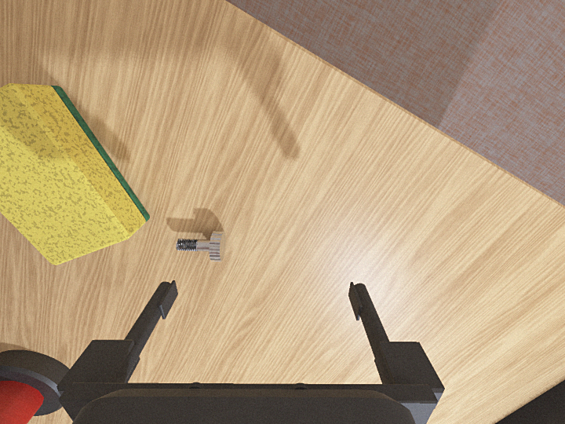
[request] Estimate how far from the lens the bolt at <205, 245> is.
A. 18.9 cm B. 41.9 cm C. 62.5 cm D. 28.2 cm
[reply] A
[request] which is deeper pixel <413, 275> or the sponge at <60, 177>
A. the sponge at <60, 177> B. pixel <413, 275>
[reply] B
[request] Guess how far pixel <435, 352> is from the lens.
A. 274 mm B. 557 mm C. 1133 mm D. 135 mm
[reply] A
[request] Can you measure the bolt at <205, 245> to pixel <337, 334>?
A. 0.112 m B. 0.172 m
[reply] B
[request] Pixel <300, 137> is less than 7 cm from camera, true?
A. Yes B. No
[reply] B
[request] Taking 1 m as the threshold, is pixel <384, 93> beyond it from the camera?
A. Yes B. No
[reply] B
